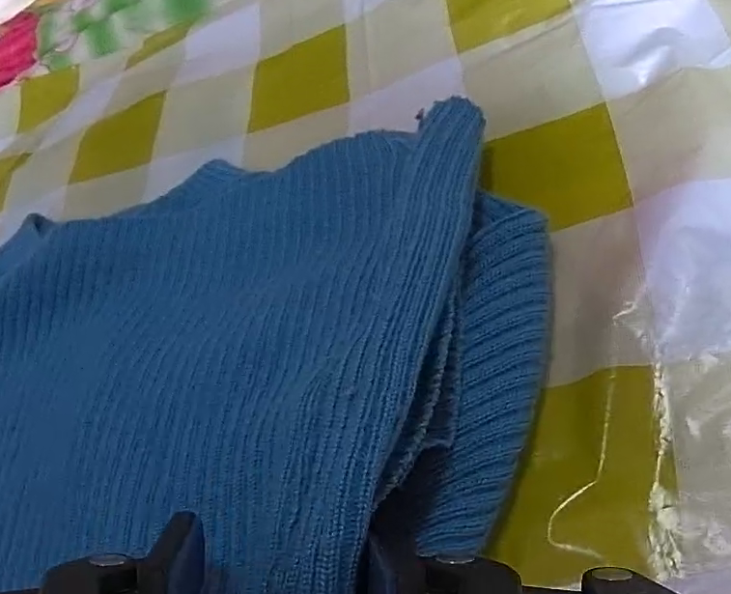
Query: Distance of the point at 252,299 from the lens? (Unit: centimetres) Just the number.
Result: 22.8
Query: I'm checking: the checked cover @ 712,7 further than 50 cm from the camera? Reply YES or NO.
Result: NO.
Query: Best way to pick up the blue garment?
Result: Pinch a folded edge gently
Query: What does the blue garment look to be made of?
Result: It looks like a ribbed knit fabric.
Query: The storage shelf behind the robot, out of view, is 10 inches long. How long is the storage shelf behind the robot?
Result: The storage shelf is 10 inches long.
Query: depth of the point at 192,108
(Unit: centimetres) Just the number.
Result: 37.1
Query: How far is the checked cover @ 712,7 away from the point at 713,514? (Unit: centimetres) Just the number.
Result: 19.8
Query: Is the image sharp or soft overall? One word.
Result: Soft
